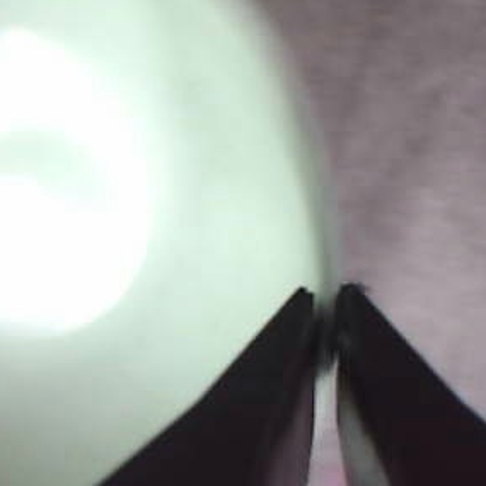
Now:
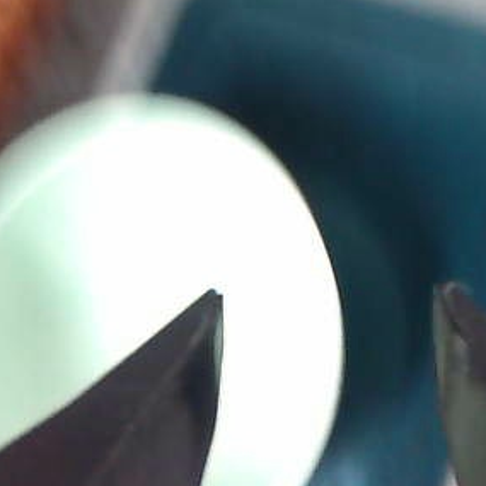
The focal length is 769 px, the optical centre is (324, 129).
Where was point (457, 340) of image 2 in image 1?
on the gripper
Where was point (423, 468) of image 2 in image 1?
out of view
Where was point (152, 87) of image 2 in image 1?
out of view
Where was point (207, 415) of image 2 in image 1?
on the gripper
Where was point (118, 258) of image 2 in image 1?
out of view
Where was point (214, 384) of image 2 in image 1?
on the gripper
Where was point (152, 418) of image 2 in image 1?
on the gripper
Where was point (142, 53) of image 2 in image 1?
out of view
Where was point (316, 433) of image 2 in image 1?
out of view
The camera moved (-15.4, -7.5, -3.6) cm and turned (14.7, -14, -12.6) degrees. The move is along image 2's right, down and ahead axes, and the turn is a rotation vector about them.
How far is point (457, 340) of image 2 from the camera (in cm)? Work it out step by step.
In image 1: it moves with the camera, so can't triangulate
Depth by eye ≈ 10.4 cm
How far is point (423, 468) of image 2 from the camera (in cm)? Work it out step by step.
In image 1: out of view, so can't triangulate
Depth by eye ≈ 24.1 cm
